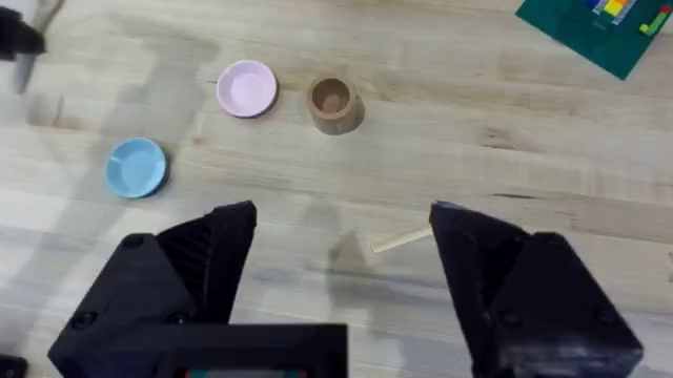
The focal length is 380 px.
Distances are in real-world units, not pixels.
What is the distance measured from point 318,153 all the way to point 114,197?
27.0 cm

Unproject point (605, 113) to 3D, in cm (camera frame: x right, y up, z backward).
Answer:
(32.9, 8.7, -47.8)

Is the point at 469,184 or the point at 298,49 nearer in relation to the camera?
the point at 469,184

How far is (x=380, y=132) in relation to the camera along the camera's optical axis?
19.31 inches

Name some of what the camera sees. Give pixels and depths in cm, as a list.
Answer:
- fork (400, 242): 46.3 cm

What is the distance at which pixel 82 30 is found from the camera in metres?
0.542

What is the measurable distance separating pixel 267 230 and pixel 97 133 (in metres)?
0.268

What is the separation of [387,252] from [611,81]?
14.07 inches

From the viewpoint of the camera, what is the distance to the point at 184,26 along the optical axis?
21.04 inches

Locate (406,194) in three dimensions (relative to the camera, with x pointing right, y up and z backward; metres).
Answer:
(0.081, -0.014, -0.474)

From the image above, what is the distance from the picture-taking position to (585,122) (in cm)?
47.8

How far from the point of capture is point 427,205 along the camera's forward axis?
0.469 meters

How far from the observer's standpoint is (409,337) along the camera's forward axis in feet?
1.455

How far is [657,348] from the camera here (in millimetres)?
426

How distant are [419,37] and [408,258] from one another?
11.45 inches

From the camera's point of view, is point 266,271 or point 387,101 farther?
point 387,101

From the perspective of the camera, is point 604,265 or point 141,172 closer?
point 604,265

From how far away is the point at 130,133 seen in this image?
0.510 m
